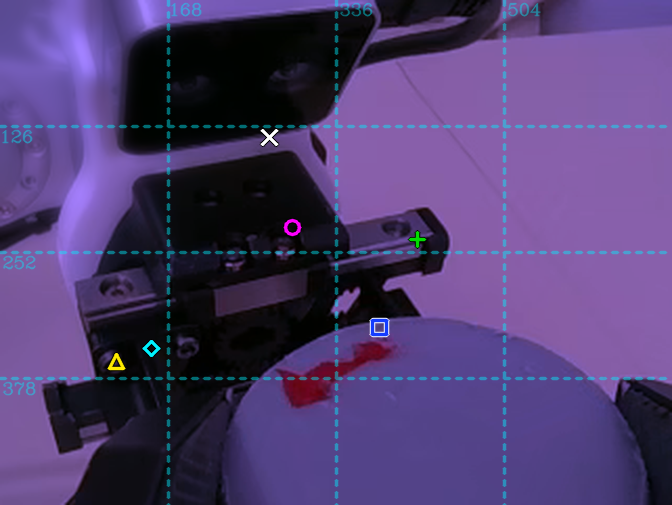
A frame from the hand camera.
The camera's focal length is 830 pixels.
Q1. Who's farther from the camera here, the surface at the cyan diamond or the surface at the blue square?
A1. The surface at the cyan diamond.

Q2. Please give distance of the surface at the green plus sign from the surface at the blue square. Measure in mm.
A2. 66 mm.

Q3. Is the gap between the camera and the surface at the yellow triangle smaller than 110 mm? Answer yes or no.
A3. No.

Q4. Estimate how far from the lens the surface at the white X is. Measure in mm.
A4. 173 mm.

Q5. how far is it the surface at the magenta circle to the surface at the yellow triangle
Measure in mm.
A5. 43 mm.

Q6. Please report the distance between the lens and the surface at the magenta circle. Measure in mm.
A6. 164 mm.

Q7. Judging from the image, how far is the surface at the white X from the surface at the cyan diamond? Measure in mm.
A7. 49 mm.

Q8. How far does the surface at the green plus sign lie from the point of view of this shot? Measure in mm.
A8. 174 mm.

